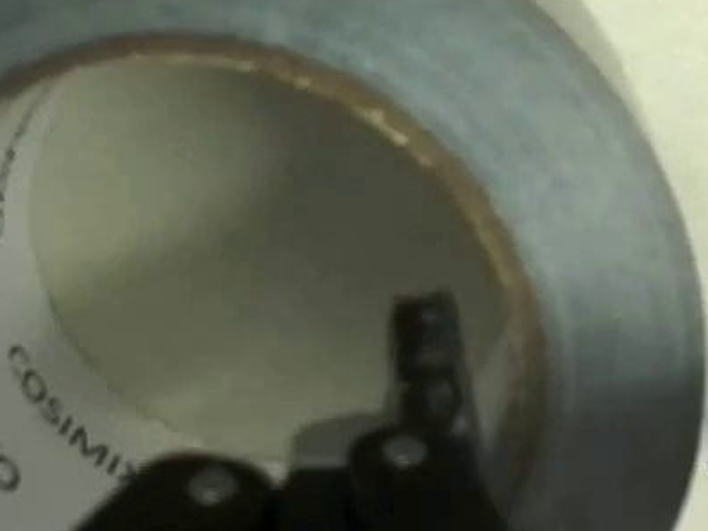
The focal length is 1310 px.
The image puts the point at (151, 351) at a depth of 21.6 centimetres.
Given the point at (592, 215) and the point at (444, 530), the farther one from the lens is the point at (592, 215).
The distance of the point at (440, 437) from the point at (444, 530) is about 2.1 centimetres.
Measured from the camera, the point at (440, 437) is 13.0 centimetres away.
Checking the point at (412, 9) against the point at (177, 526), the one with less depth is the point at (177, 526).
